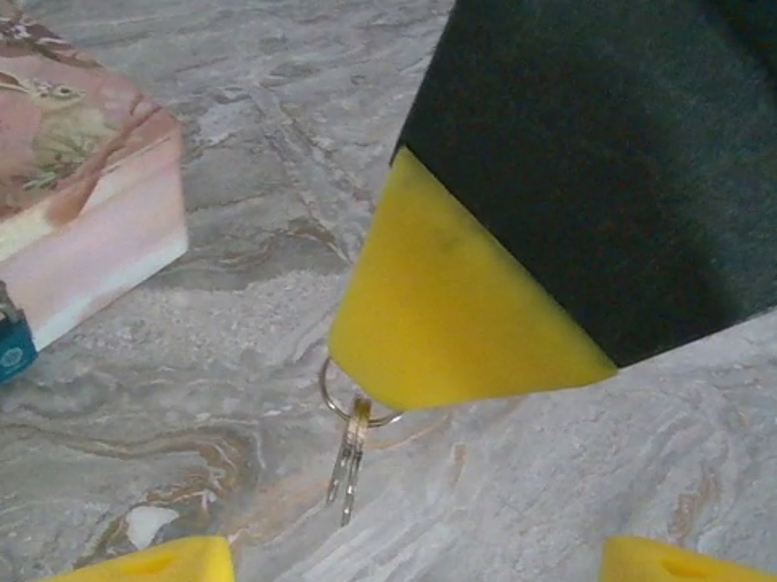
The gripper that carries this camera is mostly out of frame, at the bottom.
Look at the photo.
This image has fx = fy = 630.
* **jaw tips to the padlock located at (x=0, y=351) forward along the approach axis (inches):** 7.0
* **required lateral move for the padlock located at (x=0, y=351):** left
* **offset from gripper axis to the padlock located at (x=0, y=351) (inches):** left by 7.2, then down by 2.3
